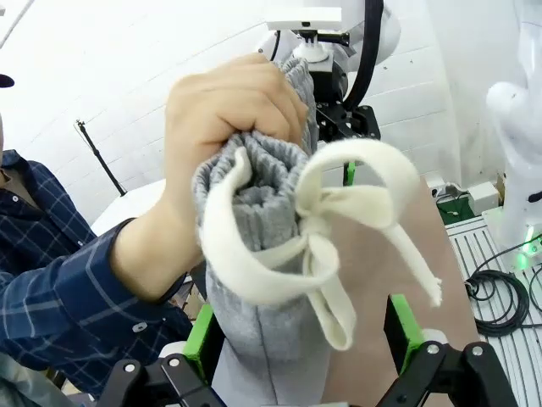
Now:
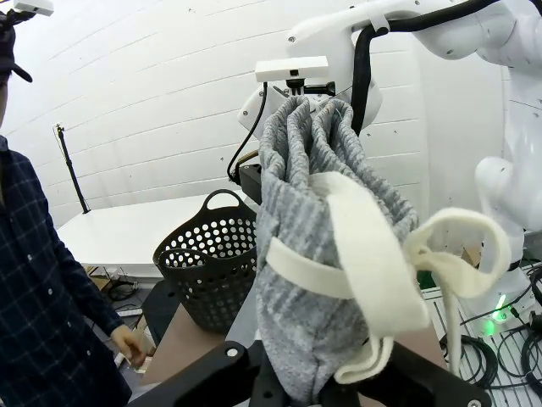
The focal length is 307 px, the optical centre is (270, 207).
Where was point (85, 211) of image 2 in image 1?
[122, 193]
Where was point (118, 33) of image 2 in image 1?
[115, 20]
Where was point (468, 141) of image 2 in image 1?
[488, 62]
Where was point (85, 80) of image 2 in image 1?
[95, 72]
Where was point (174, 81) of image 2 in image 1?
[180, 52]
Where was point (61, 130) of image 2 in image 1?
[82, 124]
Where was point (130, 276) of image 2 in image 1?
hidden
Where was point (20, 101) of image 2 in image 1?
[36, 107]
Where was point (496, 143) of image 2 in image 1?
[517, 63]
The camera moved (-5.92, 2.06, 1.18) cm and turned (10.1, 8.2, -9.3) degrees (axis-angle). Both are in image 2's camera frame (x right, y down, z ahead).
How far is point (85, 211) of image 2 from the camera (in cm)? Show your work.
Match in image 1: (122, 193)
Lens distortion: too large to triangulate
Depth by eye ≈ 157.0 cm
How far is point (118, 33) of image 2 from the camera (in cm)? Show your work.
Match in image 1: (115, 20)
Lens distortion: too large to triangulate
Depth by eye ≈ 144.4 cm
